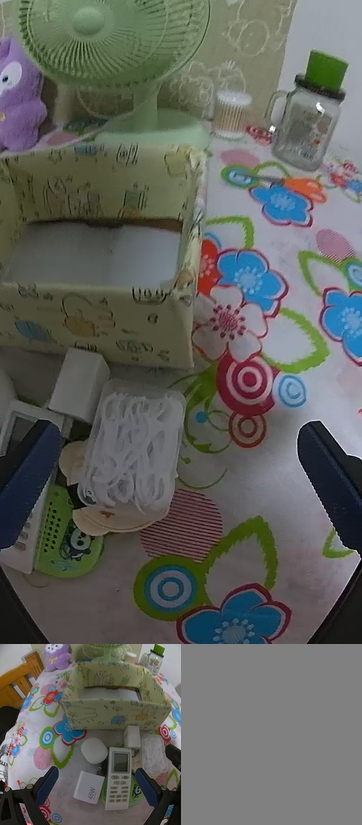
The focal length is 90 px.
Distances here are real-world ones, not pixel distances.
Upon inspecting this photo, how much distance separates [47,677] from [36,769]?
0.390 metres

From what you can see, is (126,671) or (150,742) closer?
(150,742)

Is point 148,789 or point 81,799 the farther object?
point 81,799

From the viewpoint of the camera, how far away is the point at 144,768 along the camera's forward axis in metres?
0.144

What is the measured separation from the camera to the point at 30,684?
47.1 cm

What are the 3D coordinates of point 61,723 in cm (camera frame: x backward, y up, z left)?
(-22.6, 2.9, 7.4)

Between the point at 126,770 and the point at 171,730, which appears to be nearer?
the point at 126,770

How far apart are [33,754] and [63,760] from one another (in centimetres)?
9.0

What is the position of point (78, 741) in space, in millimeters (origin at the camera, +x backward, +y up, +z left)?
(-204, -15, 26)

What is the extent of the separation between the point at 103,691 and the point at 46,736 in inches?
8.01

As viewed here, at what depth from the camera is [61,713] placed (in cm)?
23.9

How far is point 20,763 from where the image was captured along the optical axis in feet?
0.629

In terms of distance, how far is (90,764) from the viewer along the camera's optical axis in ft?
0.601

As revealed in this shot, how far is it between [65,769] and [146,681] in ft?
0.968

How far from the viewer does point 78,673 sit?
184mm

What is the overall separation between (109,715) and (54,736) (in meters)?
0.140

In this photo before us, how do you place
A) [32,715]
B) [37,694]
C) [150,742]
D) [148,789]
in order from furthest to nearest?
[37,694] → [32,715] → [150,742] → [148,789]

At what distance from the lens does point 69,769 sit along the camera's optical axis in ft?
0.597

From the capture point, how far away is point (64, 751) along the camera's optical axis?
0.649 feet

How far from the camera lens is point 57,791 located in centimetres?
16.3

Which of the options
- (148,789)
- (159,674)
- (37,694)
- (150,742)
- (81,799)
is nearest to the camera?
(148,789)

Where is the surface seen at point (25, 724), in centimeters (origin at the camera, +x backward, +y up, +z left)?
(-23.8, 3.6, 20.6)

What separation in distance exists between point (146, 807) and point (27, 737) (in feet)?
1.167
